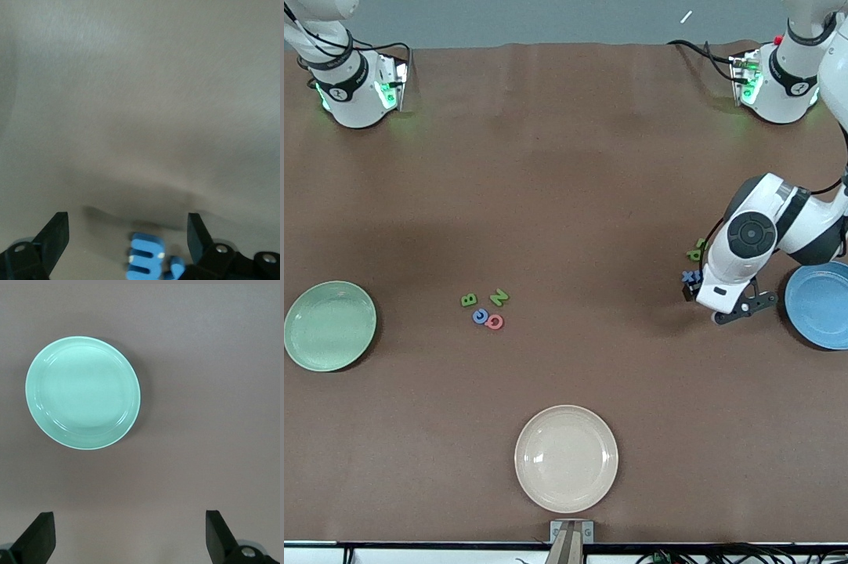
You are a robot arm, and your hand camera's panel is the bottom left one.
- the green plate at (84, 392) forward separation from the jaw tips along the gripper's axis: 30.8cm
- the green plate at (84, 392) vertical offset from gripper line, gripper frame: up 7.8cm
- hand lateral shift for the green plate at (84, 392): left 9.9cm
